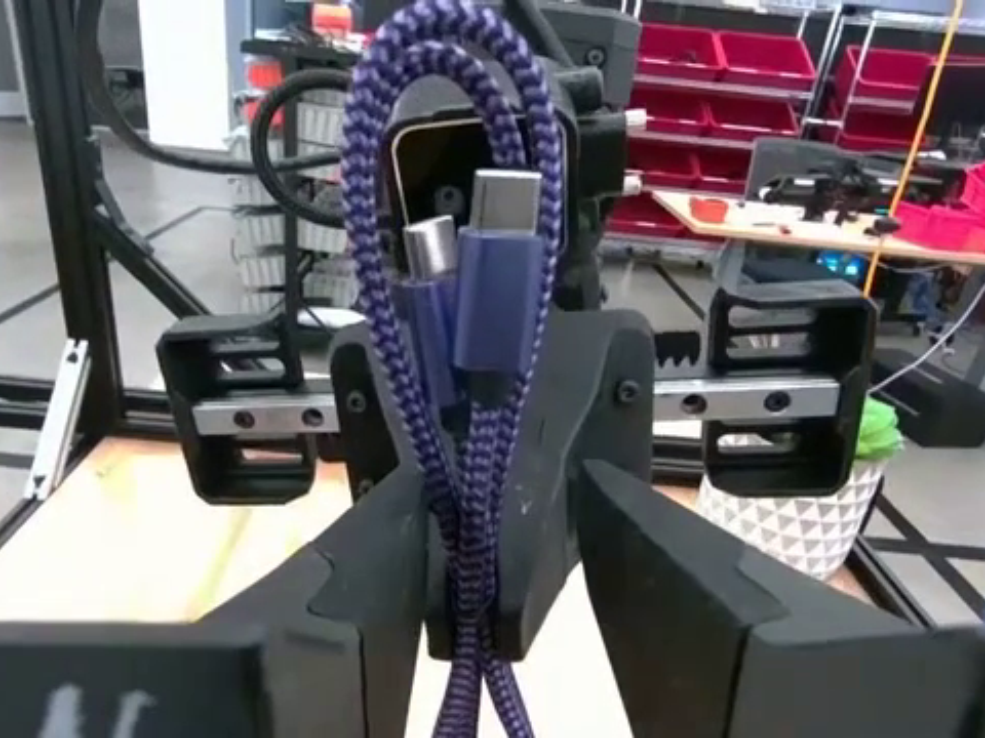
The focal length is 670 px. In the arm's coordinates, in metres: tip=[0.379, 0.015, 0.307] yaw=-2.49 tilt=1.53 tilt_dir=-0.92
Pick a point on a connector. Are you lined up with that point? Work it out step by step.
Connector: at (499, 290)
Spot straight below the gripper: (493, 523)
Error right in the picture ≈ -0.004 m
Error up in the picture ≈ -0.012 m (measured parallel to the ground, though from here the point appears above the landing spot)
Picture right, in the arm's axes = (cos(yaw), sin(yaw)) = (cos(-2.49), sin(-2.49)) = (-0.795, -0.606)
Picture up, in the arm's axes = (-sin(yaw), cos(yaw)) = (0.606, -0.795)
Move = error right · picture right + error up · picture up = -0.004 · (-0.795, -0.606) + (-0.012) · (0.606, -0.795) = (-0.004, 0.012) m
Target = tip + move = (0.379, 0.015) + (-0.004, 0.012) = (0.375, 0.027) m
Length of the move = √((-0.004)² + 0.012²) = 0.013 m
Lined up (within 0.02 m)? 0.013 < 0.02, so yes
